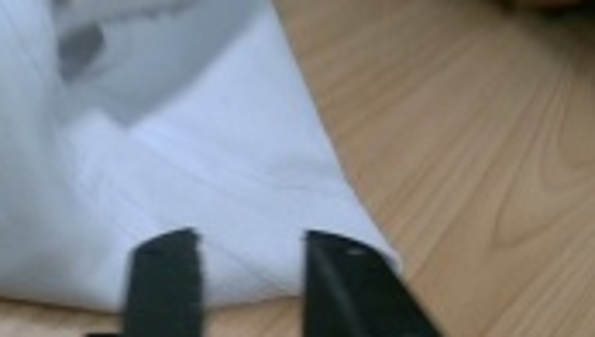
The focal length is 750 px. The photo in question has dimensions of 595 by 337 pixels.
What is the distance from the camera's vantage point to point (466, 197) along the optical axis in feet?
0.666

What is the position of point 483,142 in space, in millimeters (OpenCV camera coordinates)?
(50, -6, 219)

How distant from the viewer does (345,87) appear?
0.212m

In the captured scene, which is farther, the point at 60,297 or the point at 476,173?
the point at 476,173

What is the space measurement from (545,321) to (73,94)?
0.125m

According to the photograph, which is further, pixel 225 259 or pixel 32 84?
pixel 225 259

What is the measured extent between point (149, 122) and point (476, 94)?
10.1cm

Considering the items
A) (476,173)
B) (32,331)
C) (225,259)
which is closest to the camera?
(32,331)

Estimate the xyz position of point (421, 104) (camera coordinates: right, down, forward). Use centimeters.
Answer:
(3.3, -1.7, 21.9)

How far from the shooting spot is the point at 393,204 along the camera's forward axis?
0.631 ft

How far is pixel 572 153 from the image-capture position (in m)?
0.230

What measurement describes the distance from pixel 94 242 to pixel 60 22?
0.154 ft

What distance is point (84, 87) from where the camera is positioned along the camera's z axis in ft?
0.572

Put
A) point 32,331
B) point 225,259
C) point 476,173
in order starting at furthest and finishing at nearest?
point 476,173 → point 225,259 → point 32,331

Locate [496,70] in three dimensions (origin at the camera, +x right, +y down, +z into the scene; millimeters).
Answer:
(59, -29, 242)

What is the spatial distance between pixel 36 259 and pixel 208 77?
0.074m

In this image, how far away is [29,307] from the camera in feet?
0.459

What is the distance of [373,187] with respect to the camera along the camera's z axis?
0.193 m

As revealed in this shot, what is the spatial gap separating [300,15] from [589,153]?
0.093m

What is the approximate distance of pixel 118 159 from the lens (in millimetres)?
168

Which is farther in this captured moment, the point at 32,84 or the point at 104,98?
the point at 104,98

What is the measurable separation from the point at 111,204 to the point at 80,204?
0.010 meters

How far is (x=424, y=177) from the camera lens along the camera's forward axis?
0.664 feet
